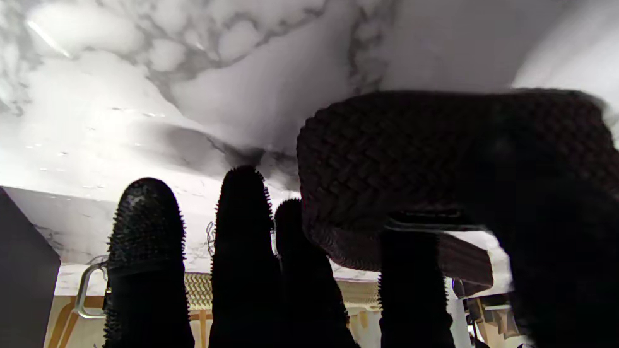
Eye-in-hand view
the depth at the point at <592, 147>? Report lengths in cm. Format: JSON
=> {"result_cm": 9.2}
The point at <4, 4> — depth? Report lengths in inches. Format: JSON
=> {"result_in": 2.8}
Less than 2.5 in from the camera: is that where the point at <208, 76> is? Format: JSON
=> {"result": false}
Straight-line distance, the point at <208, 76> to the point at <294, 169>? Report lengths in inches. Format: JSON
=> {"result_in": 2.3}
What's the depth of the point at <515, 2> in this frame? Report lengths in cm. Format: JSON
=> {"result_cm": 7.4}
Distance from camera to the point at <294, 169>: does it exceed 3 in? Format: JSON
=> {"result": true}
